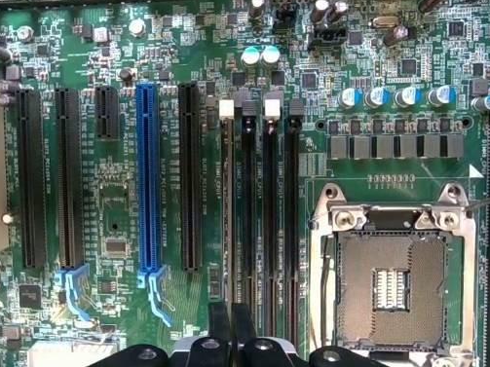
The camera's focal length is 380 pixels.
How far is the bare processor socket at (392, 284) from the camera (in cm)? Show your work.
Actual span ≈ 7.9 cm
Opposite edges: (308, 283), (476, 285)
Span in the image = √((476 − 308)² + (285 − 283)²) = 168 px
Distance from the camera = focal length × actual span ÷ span in the image = 380 × 7.9 ÷ 168 = 17.9 cm
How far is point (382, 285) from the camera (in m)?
0.184
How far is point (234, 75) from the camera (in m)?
0.188
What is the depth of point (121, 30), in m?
0.192
